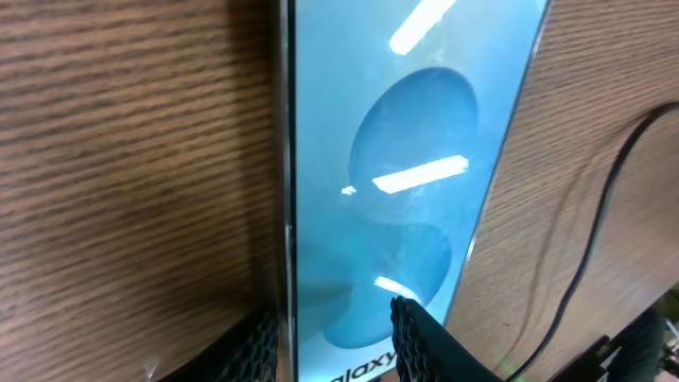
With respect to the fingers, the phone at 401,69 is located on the right.
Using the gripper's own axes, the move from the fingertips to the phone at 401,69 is 1.4 cm to the right, 6.3 cm up and 0.8 cm forward.
